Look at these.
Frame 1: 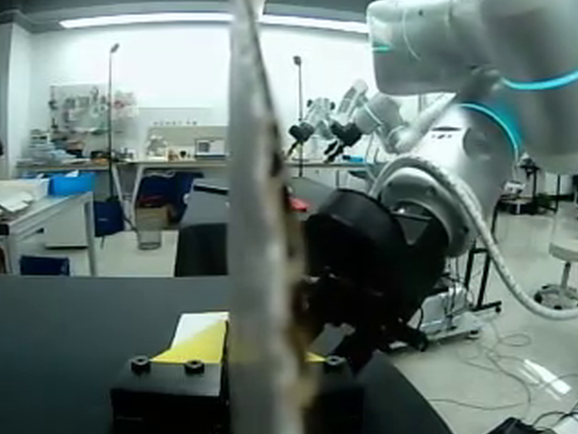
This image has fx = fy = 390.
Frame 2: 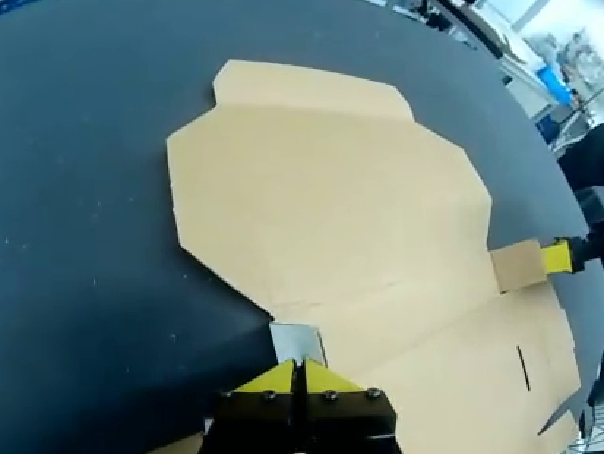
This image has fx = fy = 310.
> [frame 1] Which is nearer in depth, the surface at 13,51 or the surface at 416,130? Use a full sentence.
Of the surface at 13,51 and the surface at 416,130, the lower depth value goes to the surface at 416,130.
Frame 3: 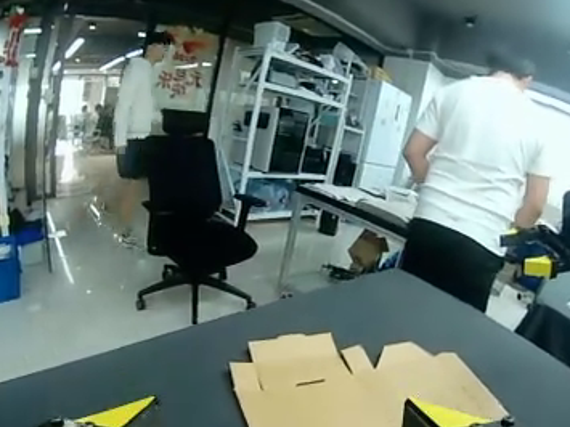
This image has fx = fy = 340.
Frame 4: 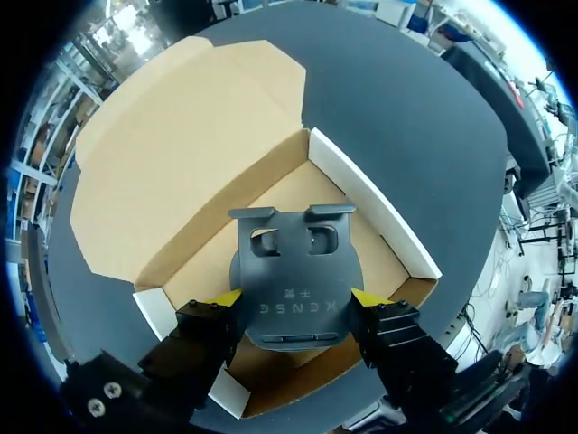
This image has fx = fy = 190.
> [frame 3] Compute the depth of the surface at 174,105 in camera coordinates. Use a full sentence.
The surface at 174,105 appears at a camera distance of 2.78m.
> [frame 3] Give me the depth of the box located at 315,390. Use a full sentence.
The box located at 315,390 appears at a camera distance of 0.40m.
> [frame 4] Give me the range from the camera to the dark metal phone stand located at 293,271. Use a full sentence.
Relative to the camera, the dark metal phone stand located at 293,271 sits at a depth of 0.10m.
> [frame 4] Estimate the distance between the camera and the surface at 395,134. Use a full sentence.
By my estimate, the surface at 395,134 is 0.17m from the camera.
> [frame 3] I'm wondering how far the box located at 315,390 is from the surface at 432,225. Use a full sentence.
Taking depth into account, the surface at 432,225 and the box located at 315,390 are 0.81m apart.
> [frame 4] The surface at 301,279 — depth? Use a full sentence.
The picture puts the surface at 301,279 at a depth of 0.10m.
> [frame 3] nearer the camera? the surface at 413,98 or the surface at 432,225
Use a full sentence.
Measured from the camera, the closer of the surface at 413,98 and the surface at 432,225 is the surface at 432,225.
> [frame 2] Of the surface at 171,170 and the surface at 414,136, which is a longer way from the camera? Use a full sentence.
Depth comparison of the surface at 171,170 and the surface at 414,136: the farther is the surface at 414,136.
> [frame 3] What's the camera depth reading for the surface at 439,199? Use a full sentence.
The picture puts the surface at 439,199 at a depth of 1.06m.
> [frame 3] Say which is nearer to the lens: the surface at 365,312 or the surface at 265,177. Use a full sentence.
Between the surface at 365,312 and the surface at 265,177, the one closer to the camera is the surface at 365,312.
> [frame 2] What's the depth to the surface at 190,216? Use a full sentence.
The estimated depth of the surface at 190,216 from the camera is 0.14m.
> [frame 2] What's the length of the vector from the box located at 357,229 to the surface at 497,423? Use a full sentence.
A string stretched from the box located at 357,229 to the surface at 497,423 would measure 0.18m.
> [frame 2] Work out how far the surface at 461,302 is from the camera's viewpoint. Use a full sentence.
The estimated depth of the surface at 461,302 from the camera is 0.19m.
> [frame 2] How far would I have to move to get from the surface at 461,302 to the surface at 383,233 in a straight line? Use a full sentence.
The distance separating the surface at 461,302 and the surface at 383,233 is roughly 0.08m.
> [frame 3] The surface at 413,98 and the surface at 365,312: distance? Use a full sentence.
The distance from the surface at 413,98 to the surface at 365,312 is 4.27m.
